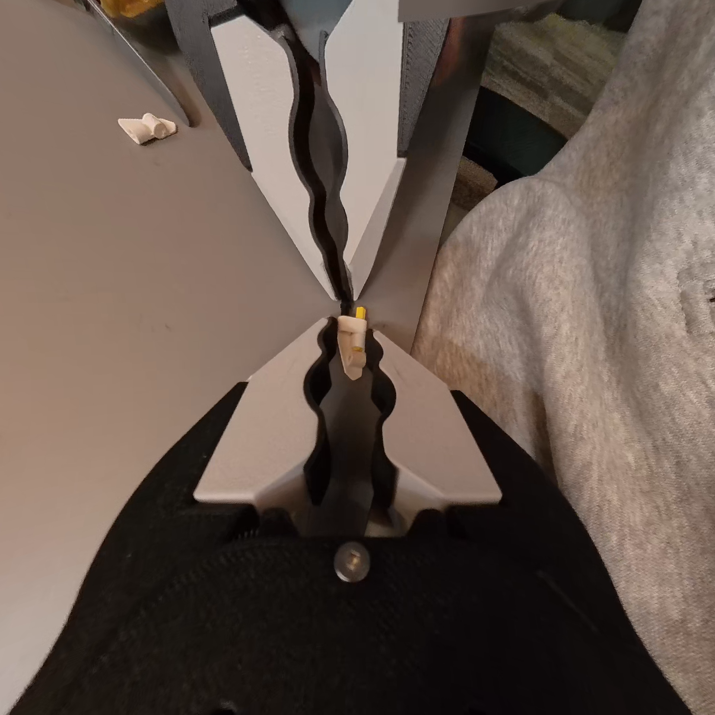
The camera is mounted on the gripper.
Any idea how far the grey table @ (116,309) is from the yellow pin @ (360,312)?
Around 10.7 centimetres, point to point.

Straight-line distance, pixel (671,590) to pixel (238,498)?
Approximately 11.5 centimetres.

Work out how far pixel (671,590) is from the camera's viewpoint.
The camera is 8.0 centimetres from pixel (671,590).

